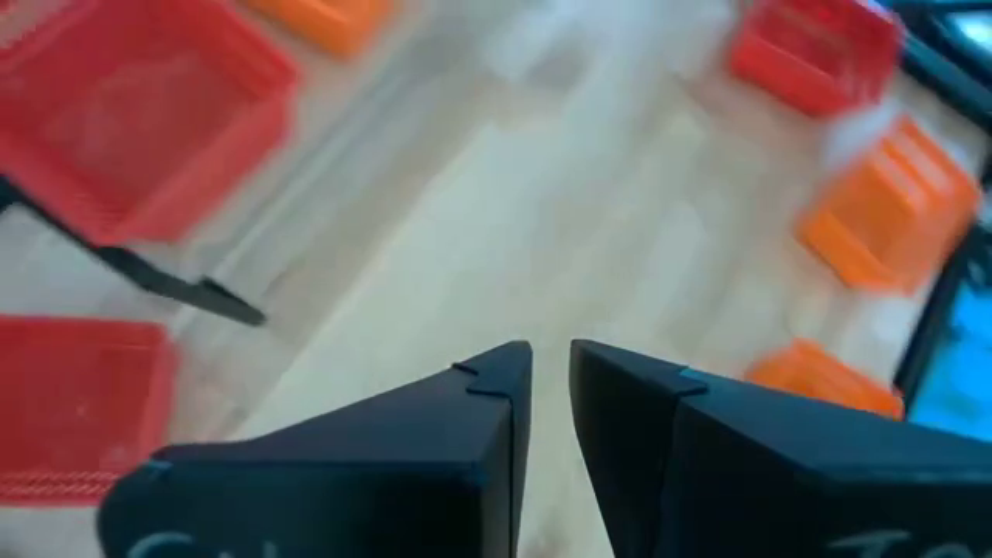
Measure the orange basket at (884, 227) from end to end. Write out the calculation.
True size ≈ 16.4 cm
Opposite edges: (838, 275), (948, 157)
Size in the image = √((948 - 838)² + (275 - 157)²) = 161 px
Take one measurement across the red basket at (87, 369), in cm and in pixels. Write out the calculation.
True size ≈ 11.6 cm
Opposite edges: (88, 320), (88, 504)
Size in the image = 504 - 320 = 184 px
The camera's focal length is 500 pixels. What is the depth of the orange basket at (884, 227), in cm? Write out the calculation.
Distance from the camera = focal length × true size / size in the image = 500 × 16.4 / 161 = 50.9 cm
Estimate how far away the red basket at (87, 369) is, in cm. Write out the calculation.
Distance from the camera = focal length × true size / size in the image = 500 × 11.6 / 184 = 31.5 cm
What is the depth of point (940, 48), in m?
0.588
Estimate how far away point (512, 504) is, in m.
0.077
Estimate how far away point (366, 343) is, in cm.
40.8
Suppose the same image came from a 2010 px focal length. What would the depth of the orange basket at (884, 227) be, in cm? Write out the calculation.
Distance from the camera = focal length × true size / size in the image = 2010 × 16.4 / 161 = 204.7 cm
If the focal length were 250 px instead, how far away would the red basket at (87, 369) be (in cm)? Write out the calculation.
Distance from the camera = focal length × true size / size in the image = 250 × 11.6 / 184 = 15.8 cm
